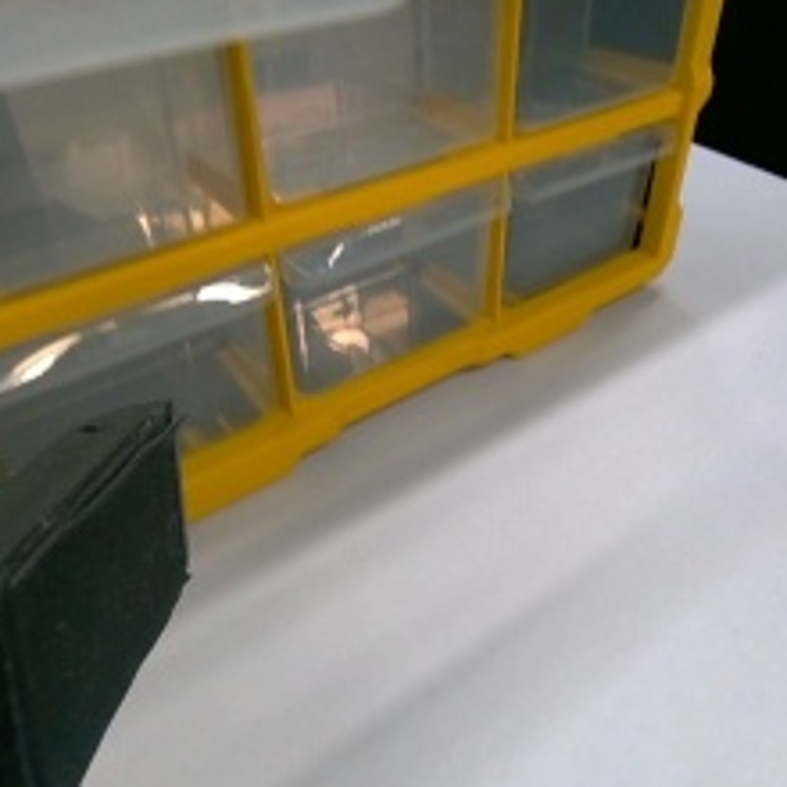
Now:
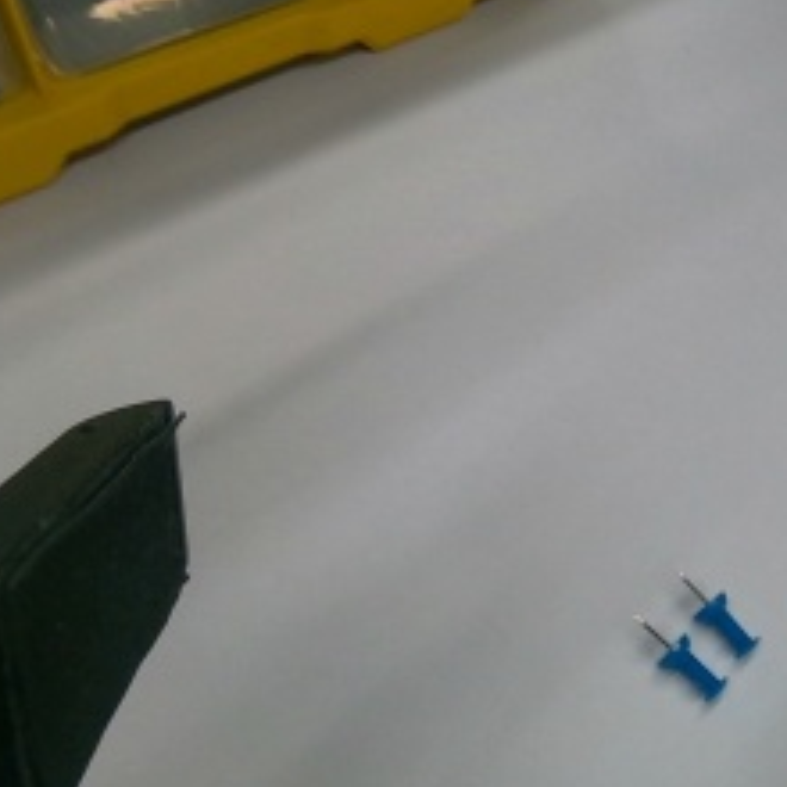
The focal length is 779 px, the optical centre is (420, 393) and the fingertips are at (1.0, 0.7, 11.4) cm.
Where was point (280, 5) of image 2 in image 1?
[452, 333]
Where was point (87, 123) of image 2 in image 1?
[319, 430]
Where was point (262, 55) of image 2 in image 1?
[438, 370]
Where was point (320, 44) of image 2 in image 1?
[478, 358]
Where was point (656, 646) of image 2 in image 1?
out of view
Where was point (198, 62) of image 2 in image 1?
[394, 380]
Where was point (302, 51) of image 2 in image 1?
[465, 363]
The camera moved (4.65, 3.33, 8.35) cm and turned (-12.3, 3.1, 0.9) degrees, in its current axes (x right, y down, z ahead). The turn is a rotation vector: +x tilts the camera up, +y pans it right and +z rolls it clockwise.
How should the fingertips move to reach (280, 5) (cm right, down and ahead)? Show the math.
Same point in image 1: (452, 333)
Lens distortion: small
Without the rotation = (452, 333) rotated by (12.3, -3.1, -0.9) degrees = (408, 159)
Shift in y = 159 - 5 = 154 px
Pixels from centre = 159 - 393 = -234 px
Depth = (focal length · move down - pixels from centre · move ahead) / shift = (779 · 3.33 - (-234) · 8.35) / 154 = (2594.07 - (-1953.9)) / 154 = 4547.97 / 154 = 29.5 cm
Right of the camera = (x - centre x) · depth / focal length = (280 - 420) · 29.5 / 779 = -5.3 cm
Down from the camera = (y - centre y) · depth / focal length = (5 - 393) · 29.5 / 779 = -14.7 cm
From the fingertips = (right, down, depth) - fingertips = (-5.3, -14.7, 29.5) - (1.0, 0.7, 11.4) = (-6.3, -15.4, 18.1) cm
Between the fingers? no
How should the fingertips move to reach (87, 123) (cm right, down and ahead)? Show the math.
Same point in image 1: (319, 430)
Lens distortion: small
Without the rotation = (319, 430) rotated by (12.3, -3.1, -0.9) degrees = (273, 263)
Shift in x = 273 - 87 = 186 px
Pixels from centre = 273 - 420 = -147 px
Depth = (focal length · move right - pixels from centre · move ahead) / shift = (779 · 4.65 - (-147) · 8.35) / 186 = (3622.35 - (-1227.45)) / 186 = 4849.8 / 186 = 26.1 cm
Right of the camera = (x - centre x) · depth / focal length = (87 - 420) · 26.1 / 779 = -11.2 cm
Down from the camera = (y - centre y) · depth / focal length = (123 - 393) · 26.1 / 779 = -9.0 cm
From the fingertips = (right, down, depth) - fingertips = (-11.2, -9.0, 26.1) - (1.0, 0.7, 11.4) = (-12.2, -9.7, 14.7) cm
Between the fingers? no
